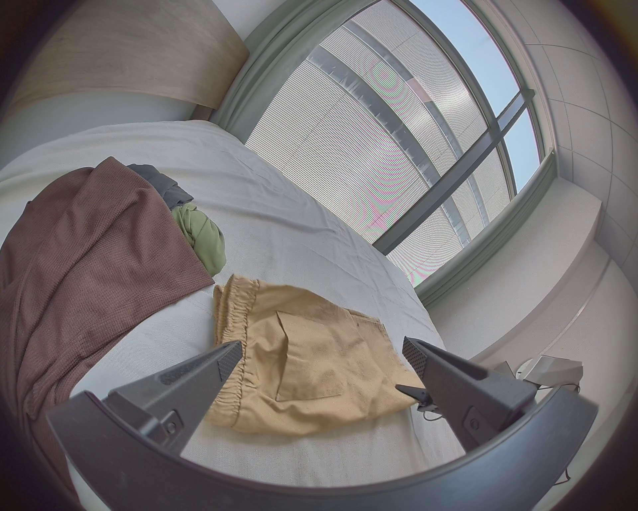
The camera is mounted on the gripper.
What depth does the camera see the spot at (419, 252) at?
roughly 1503 millimetres

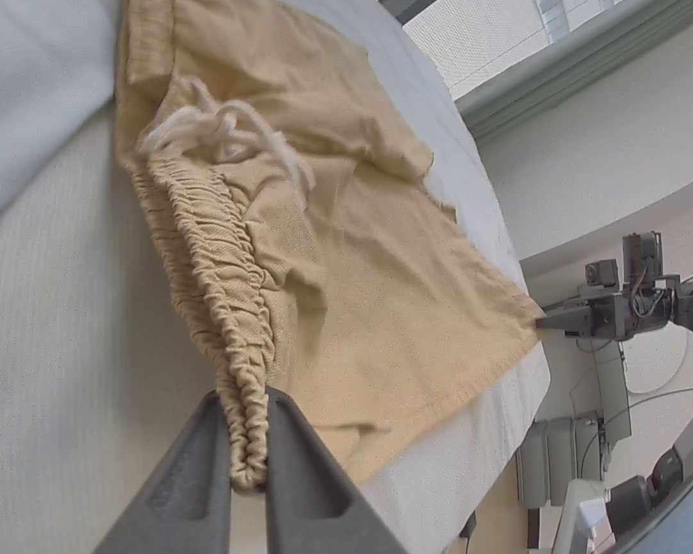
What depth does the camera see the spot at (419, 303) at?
roughly 324 millimetres

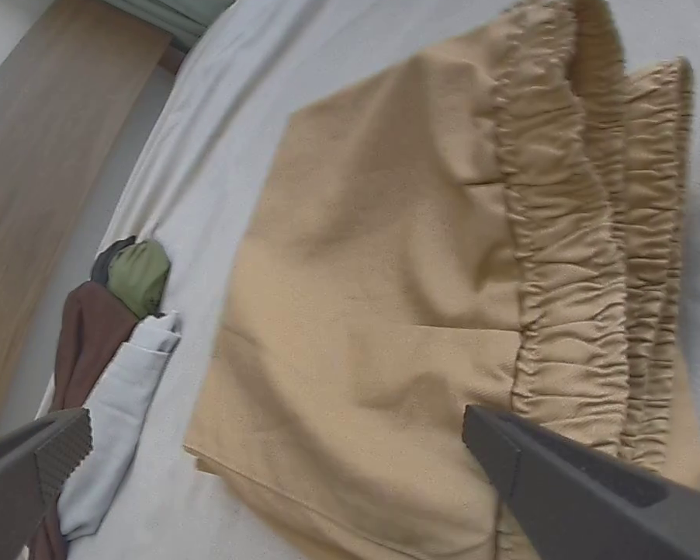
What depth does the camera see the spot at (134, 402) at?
roughly 352 millimetres

